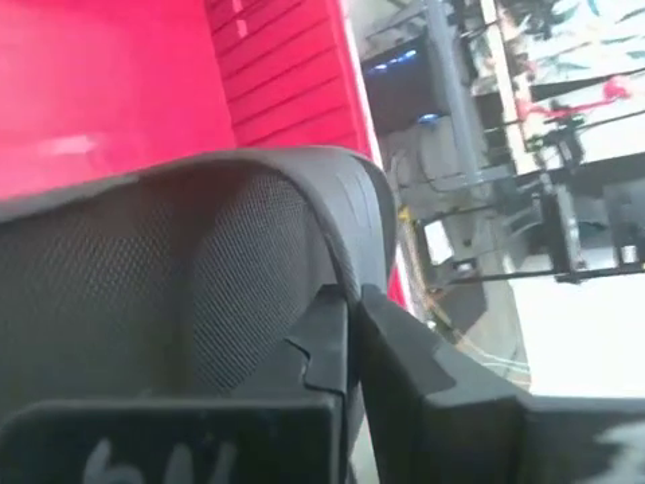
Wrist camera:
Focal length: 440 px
1. need distance the spot at (569, 86) to the strap at (140, 309)
I need it in centimetres.
374.0 cm
2. What's the distance to the spot at (511, 269) from the camera position (centimetres)?
366.8 cm
3. I'm trying to tell which is farther from the camera, the spot at (411, 105) or the spot at (174, 350).
the spot at (411, 105)
4. Judging by depth only, is the spot at (70, 256) nearer to the viewer than the spot at (569, 86)? Write 1 for yes and 0 for no.
1
5. Depth to the strap at (140, 309), please. I need it in centimetres.
11.8 cm
6. Find which of the spot at (367, 152) and the spot at (394, 463) lies farther from the camera.
the spot at (367, 152)
